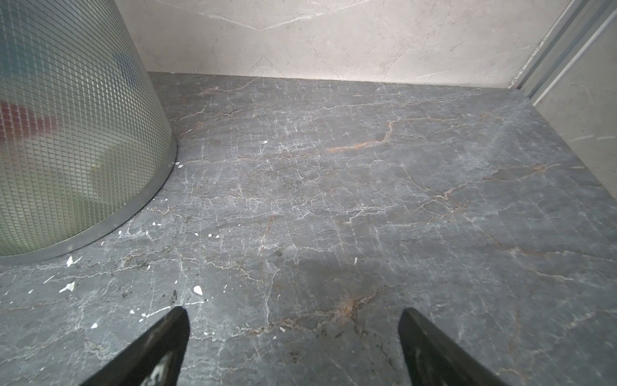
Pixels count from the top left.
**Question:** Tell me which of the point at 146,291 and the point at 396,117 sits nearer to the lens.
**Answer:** point at 146,291

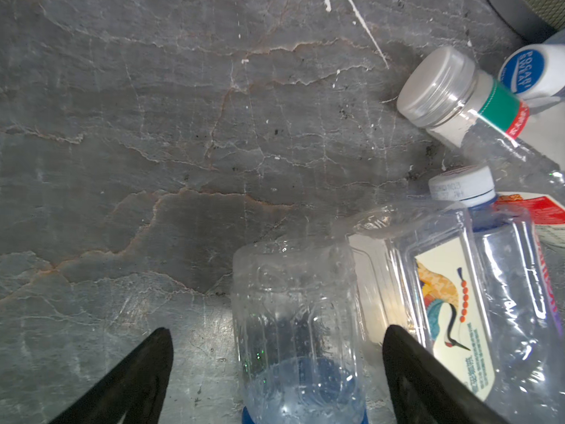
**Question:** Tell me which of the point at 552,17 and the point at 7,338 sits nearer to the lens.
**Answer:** point at 7,338

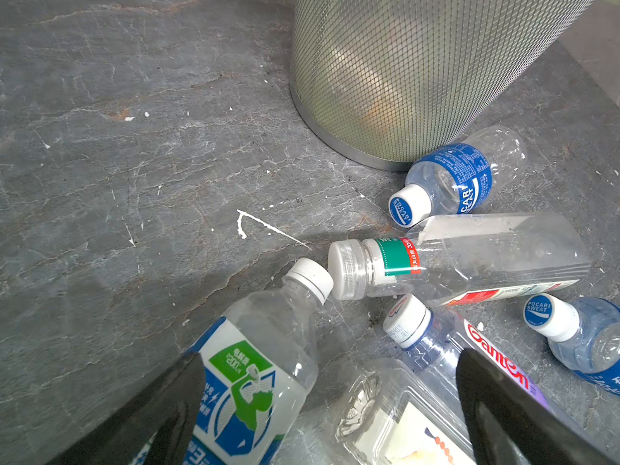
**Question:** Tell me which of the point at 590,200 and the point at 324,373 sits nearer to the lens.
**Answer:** point at 324,373

